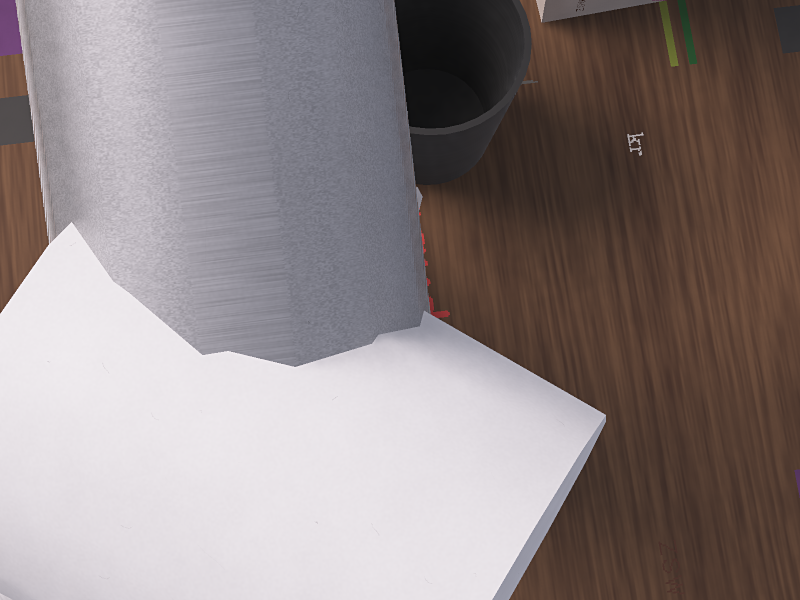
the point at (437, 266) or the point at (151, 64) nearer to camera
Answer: point at (151, 64)
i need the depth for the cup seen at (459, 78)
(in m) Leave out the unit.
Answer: 0.913
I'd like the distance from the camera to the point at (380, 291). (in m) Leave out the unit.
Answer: 0.362
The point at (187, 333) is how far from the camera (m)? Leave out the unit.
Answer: 0.350
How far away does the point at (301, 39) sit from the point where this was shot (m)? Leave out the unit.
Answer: 0.349
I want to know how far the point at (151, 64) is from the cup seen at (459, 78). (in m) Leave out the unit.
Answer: 0.577
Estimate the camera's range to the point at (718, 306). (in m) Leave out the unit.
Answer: 0.883
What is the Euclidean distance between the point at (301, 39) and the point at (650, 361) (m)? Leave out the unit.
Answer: 0.548
